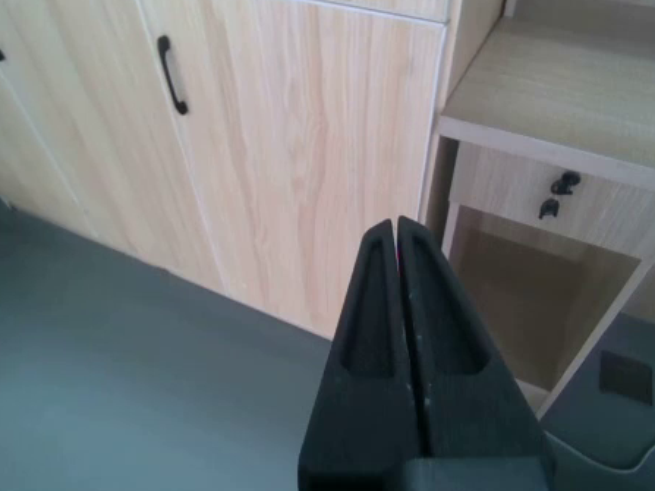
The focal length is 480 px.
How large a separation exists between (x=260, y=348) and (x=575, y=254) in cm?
80.1

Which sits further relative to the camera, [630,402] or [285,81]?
[630,402]

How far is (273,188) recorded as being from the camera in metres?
0.846

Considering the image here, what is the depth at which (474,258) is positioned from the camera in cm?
117.9

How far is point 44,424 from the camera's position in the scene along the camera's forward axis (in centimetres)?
106.9

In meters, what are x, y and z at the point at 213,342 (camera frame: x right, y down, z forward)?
(-0.280, 0.242, 1.185)

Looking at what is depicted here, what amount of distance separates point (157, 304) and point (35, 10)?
2.324ft

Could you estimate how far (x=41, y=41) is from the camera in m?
0.843

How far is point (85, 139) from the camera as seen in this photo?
98.8 cm

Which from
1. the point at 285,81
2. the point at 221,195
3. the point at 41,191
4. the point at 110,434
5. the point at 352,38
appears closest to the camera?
the point at 352,38

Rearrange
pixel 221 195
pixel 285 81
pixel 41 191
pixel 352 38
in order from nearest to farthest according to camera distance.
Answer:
pixel 352 38
pixel 285 81
pixel 221 195
pixel 41 191

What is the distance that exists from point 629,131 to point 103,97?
844 millimetres

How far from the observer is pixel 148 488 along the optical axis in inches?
37.95

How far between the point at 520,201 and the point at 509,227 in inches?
21.02

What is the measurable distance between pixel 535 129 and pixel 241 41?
1.357 ft

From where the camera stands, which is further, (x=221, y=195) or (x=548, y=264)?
(x=548, y=264)

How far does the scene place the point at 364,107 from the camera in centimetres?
66.0

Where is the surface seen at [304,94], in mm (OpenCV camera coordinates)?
(-32, -213, 687)

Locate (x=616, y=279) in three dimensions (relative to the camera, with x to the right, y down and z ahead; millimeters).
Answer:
(471, 56, 754)

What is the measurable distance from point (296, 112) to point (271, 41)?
103mm

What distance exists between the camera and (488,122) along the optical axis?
61.1 cm

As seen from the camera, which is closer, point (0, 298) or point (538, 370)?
point (538, 370)

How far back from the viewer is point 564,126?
0.601 meters
